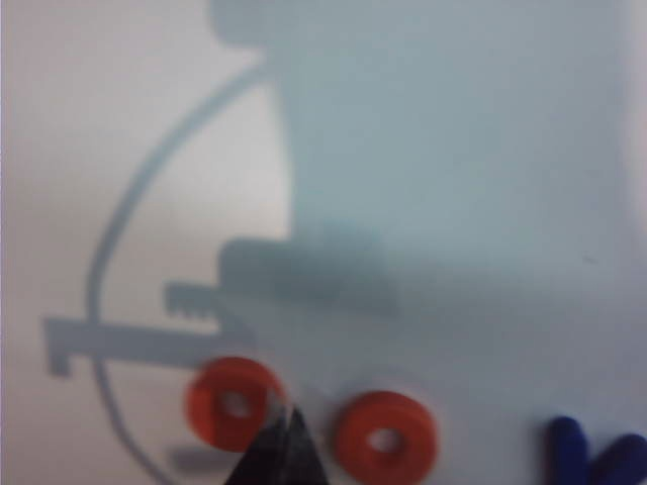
range the point at x=319, y=190 to the point at x=92, y=261 (cm) = 6.4
lens-to-point at x=258, y=295 distance (cm) = 11.6
distance from camera to the point at x=329, y=218 (cm) = 10.8
spatial distance the point at x=14, y=463 to the point at x=527, y=330 (cm) = 15.8
depth at the point at x=527, y=330 (cm) = 10.7
